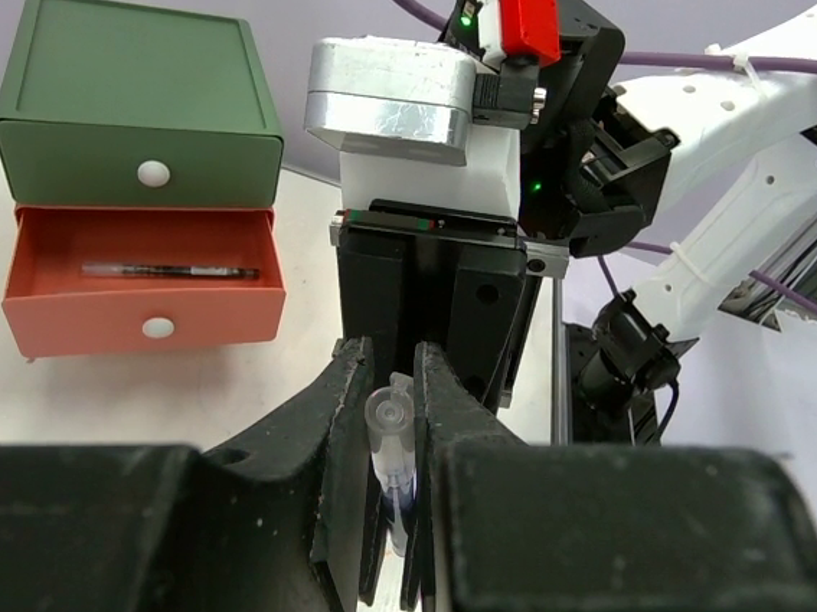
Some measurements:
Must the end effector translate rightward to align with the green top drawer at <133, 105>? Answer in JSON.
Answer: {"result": false}
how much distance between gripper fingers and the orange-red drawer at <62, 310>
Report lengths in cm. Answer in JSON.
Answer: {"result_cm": 32.3}
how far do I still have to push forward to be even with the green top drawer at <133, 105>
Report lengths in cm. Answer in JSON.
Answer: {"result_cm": 27.4}
